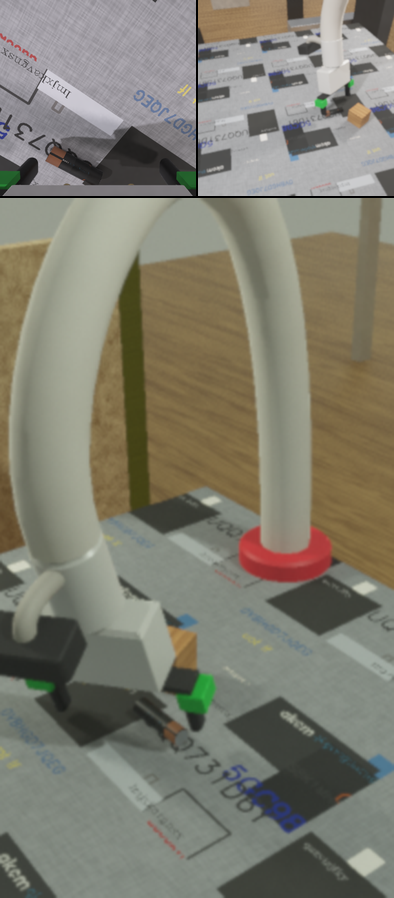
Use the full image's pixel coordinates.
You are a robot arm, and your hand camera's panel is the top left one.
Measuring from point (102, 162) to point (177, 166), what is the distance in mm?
67

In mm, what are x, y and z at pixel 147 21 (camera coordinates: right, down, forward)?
(33, -52, 112)

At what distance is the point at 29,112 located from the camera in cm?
14.5

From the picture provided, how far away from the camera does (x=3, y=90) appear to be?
0.141 meters

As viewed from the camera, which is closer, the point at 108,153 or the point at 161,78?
the point at 161,78

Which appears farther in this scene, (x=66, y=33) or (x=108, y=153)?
(x=108, y=153)

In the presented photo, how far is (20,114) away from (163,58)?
12.5 cm

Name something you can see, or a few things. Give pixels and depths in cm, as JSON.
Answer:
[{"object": "battery", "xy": [74, 166], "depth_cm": 14.3}]

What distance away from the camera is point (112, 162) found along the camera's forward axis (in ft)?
0.500

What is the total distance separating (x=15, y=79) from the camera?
13.7cm

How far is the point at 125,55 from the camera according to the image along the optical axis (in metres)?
0.121

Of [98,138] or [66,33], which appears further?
[98,138]

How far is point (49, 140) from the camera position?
15.2 centimetres

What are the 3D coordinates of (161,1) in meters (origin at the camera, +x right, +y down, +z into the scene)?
(0.041, -0.063, 0.108)

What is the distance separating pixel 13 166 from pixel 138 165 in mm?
120

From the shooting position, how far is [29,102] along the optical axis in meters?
0.142

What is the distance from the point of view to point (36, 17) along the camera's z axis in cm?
12.0

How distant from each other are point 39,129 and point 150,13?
12.7 cm
